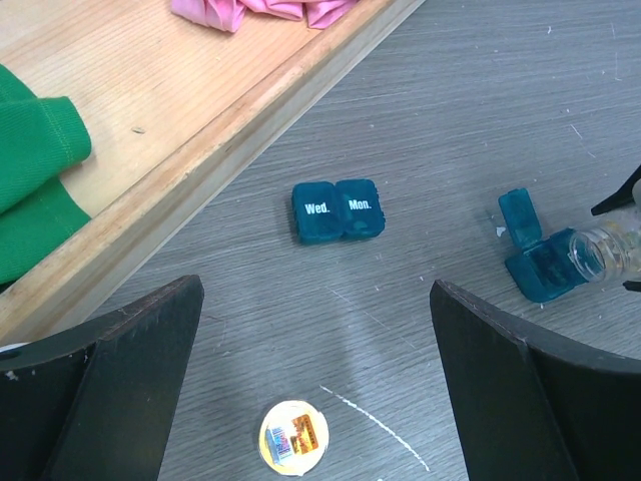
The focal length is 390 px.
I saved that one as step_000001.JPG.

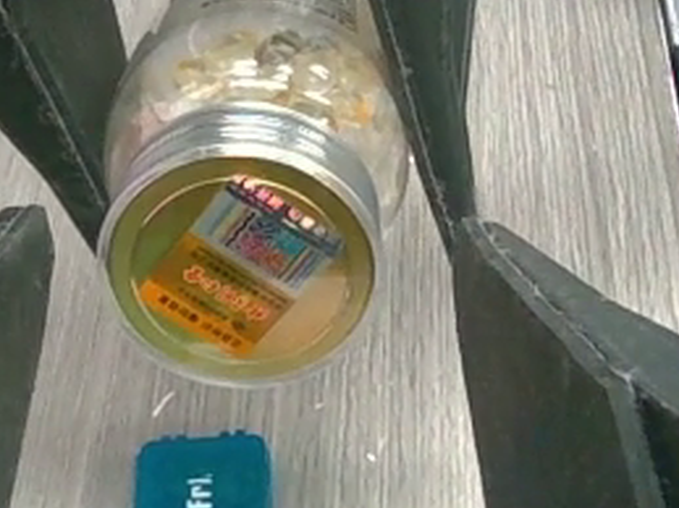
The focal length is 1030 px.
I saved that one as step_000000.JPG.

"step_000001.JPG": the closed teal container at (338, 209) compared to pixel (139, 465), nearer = Pixel (139, 465)
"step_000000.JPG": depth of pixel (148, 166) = 13.6 centimetres
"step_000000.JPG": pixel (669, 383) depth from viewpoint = 8.9 centimetres
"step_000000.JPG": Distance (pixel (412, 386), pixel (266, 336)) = 19.5 centimetres
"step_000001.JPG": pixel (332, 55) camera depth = 27.8 centimetres
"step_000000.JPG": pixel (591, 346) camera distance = 9.7 centimetres
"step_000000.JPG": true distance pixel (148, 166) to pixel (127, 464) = 21.6 centimetres
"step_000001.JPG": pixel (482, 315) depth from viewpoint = 10.5 centimetres
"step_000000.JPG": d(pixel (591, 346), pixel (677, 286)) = 26.0 centimetres
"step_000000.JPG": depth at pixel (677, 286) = 34.2 centimetres
